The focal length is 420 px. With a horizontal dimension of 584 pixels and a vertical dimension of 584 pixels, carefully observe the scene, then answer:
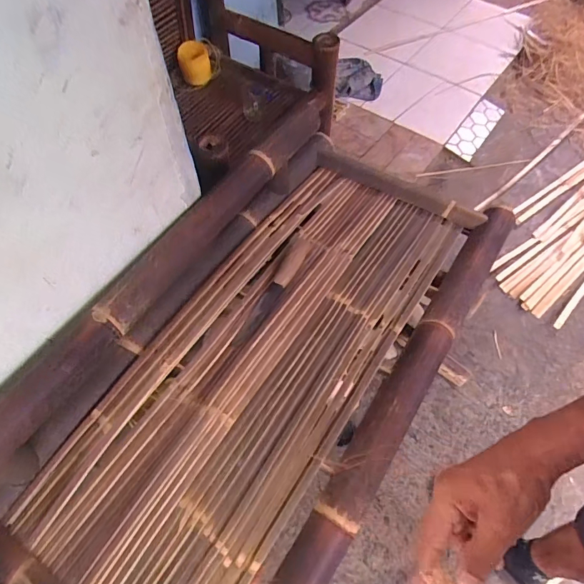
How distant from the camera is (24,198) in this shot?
0.573 meters

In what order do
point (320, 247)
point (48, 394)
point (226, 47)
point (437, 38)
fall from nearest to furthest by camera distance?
point (48, 394)
point (320, 247)
point (226, 47)
point (437, 38)

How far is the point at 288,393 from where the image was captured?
0.824 m

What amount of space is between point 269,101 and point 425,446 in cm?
108.5

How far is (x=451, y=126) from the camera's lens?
1761 mm

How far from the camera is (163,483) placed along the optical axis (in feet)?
2.455

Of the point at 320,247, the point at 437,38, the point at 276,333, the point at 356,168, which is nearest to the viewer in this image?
the point at 276,333

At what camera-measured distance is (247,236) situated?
1007mm

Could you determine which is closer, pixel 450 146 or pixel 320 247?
pixel 320 247

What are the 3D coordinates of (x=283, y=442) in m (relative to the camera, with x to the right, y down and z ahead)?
(-0.017, 0.285, 0.789)

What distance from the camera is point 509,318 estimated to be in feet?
4.465

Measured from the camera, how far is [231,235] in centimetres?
99.7

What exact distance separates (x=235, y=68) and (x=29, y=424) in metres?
1.154

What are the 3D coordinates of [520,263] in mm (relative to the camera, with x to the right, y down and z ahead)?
(802, -99, 1457)

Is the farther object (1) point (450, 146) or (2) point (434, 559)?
(1) point (450, 146)

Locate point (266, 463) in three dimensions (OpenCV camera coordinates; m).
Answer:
(-0.047, 0.318, 0.769)

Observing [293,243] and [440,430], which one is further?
[440,430]

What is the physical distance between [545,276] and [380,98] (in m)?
0.981

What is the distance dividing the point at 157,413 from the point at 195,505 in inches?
7.11

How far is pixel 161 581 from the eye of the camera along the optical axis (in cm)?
68.4

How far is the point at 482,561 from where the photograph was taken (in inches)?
12.96

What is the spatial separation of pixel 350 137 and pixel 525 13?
1458mm

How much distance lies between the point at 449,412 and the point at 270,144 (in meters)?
0.876
